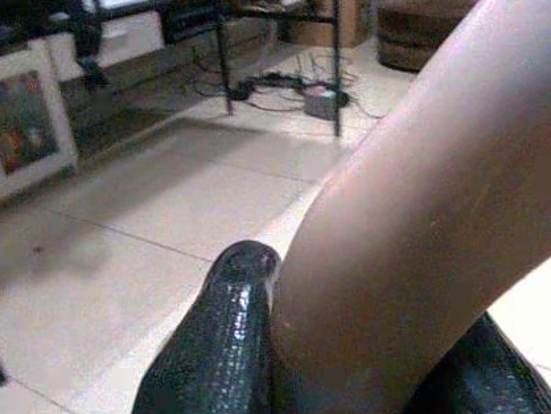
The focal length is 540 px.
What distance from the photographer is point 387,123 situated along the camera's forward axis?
0.201 feet

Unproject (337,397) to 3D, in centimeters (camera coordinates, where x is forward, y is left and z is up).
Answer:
(6.3, -0.7, -2.3)

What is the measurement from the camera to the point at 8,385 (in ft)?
3.473

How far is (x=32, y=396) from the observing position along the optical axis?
1.032 metres

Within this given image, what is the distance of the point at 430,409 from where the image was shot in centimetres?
6.1

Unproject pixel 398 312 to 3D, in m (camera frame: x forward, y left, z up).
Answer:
(0.056, -0.013, -0.011)

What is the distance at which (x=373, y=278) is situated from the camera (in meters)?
0.056

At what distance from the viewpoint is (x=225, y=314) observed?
0.067m

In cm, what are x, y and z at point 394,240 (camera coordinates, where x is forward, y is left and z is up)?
(5.5, -1.2, -0.3)

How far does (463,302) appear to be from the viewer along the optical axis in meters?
0.056

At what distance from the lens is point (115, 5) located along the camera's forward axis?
1.044m

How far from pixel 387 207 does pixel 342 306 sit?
0.012 m

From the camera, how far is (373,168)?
0.192 ft
